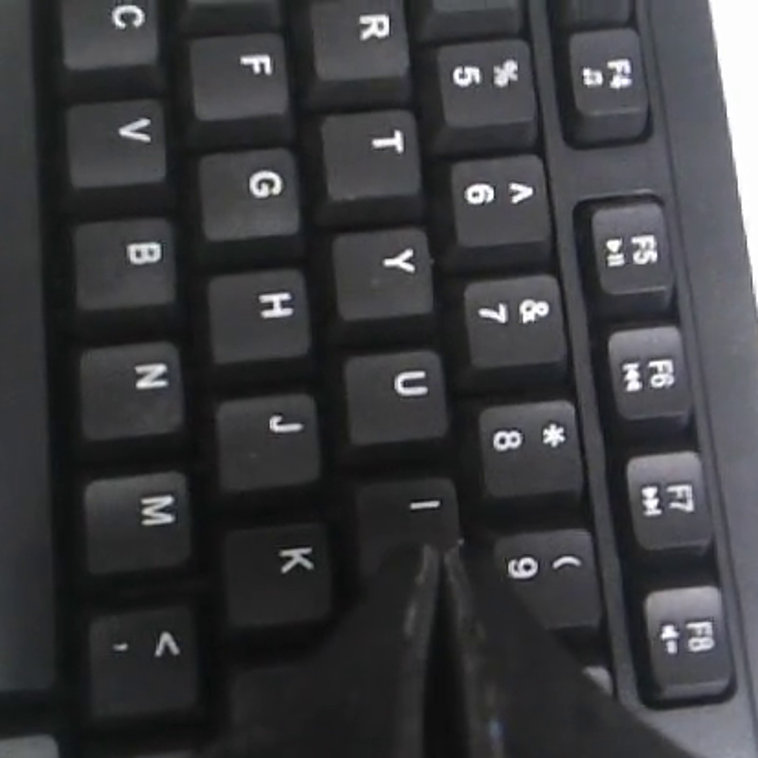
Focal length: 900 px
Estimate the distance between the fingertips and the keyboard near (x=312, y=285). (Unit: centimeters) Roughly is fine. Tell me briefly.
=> Looks like 6cm.
